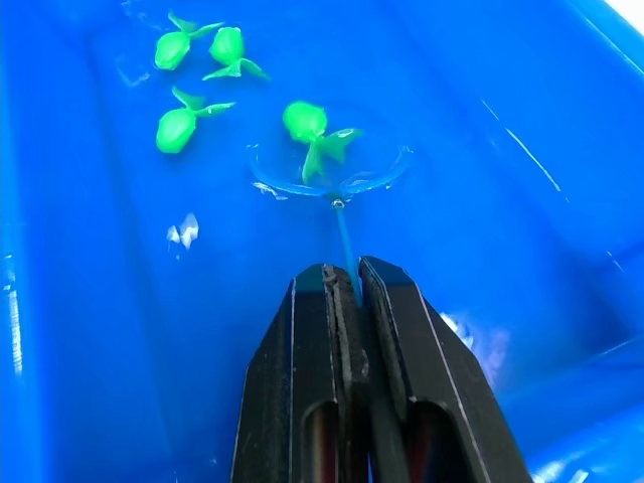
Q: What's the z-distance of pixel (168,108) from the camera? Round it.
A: 0.18 m
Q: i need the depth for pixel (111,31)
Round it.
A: 0.20 m
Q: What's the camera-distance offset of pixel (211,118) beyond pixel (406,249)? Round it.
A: 0.03 m
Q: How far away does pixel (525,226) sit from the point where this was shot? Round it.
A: 0.15 m
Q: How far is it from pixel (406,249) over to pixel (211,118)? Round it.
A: 0.10 m
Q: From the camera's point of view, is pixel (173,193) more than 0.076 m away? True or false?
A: True
